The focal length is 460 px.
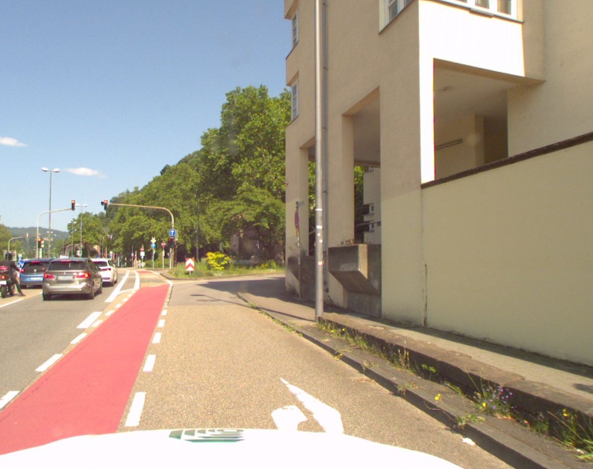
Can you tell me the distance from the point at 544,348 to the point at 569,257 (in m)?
1.29

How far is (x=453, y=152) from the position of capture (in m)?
15.2

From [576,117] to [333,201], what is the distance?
18.3ft

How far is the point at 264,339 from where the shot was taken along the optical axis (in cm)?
834

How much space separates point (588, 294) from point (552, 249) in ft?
2.42

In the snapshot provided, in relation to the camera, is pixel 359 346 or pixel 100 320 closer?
pixel 359 346

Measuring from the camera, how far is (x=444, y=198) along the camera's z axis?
922cm

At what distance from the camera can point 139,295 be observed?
56.0 ft

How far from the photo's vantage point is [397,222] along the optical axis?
10653 millimetres

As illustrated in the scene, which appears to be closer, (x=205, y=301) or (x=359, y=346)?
(x=359, y=346)

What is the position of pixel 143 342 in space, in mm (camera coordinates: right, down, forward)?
(-2713, 1874, 7666)

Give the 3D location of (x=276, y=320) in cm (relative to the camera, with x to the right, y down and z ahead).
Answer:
(-57, 202, 1102)

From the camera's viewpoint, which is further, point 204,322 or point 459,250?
point 204,322

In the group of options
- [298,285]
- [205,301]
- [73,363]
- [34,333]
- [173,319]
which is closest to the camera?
[73,363]

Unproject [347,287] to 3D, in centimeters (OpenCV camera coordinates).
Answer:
(121, 139, 1272)

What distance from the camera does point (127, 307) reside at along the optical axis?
42.5 feet

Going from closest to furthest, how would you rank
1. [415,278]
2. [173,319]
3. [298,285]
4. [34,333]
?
1. [34,333]
2. [415,278]
3. [173,319]
4. [298,285]

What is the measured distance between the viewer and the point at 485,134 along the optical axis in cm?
1666

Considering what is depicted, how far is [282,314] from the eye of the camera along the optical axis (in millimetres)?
11733

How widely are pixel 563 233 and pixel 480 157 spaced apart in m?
10.9

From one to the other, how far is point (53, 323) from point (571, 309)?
9.69 metres

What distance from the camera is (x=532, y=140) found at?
12243 millimetres

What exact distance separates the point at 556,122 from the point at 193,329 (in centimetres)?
922
